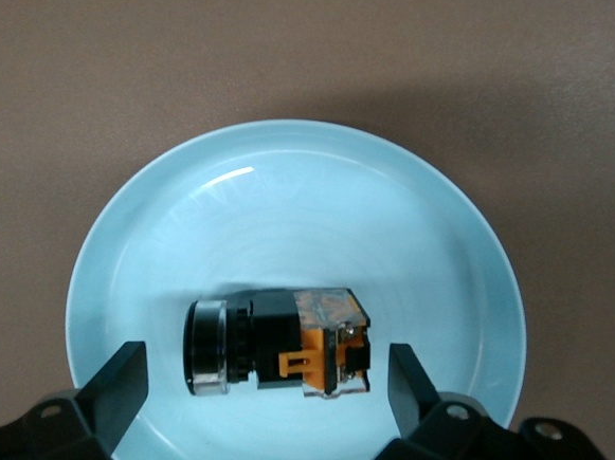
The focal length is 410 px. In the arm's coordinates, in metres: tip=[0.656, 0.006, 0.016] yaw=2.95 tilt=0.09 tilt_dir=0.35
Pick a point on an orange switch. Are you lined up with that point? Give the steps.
Orange switch: pixel (281, 342)
Going straight down, the gripper lands at: (267, 365)
Gap right in the picture ≈ 0.008 m
Gap up in the picture ≈ 0.018 m
Picture right, in the arm's axes = (cos(yaw), sin(yaw)) = (cos(2.95), sin(2.95)) = (-0.982, 0.190)
Picture up, in the arm's axes = (-sin(yaw), cos(yaw)) = (-0.190, -0.982)
Move = gap right * picture right + gap up * picture up = 0.008 * (-0.982, 0.190) + 0.018 * (-0.190, -0.982) = (-0.011, -0.016) m
New position = tip + move = (0.656, 0.006) + (-0.011, -0.016) = (0.645, -0.010) m
Distance to move = sqrt((-0.011)^2 + (-0.016)^2) = 0.019 m
Lined up (within 0.02 m)? 0.019 < 0.02, so yes
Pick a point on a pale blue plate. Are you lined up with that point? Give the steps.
Pale blue plate: pixel (301, 196)
Going straight down, the gripper lands at: (267, 365)
Gap right in the picture ≈ 0.014 m
Gap up in the picture ≈ 0.067 m
Picture right, in the arm's axes = (cos(yaw), sin(yaw)) = (cos(2.95), sin(2.95)) = (-0.982, 0.190)
Picture up, in the arm's axes = (-sin(yaw), cos(yaw)) = (-0.190, -0.982)
Move = gap right * picture right + gap up * picture up = 0.014 * (-0.982, 0.190) + 0.067 * (-0.190, -0.982) = (-0.026, -0.063) m
New position = tip + move = (0.656, 0.006) + (-0.026, -0.063) = (0.630, -0.057) m
Distance to move = sqrt((-0.026)^2 + (-0.063)^2) = 0.068 m
Lined up (within 0.02 m)? 0.068 >= 0.02, so no
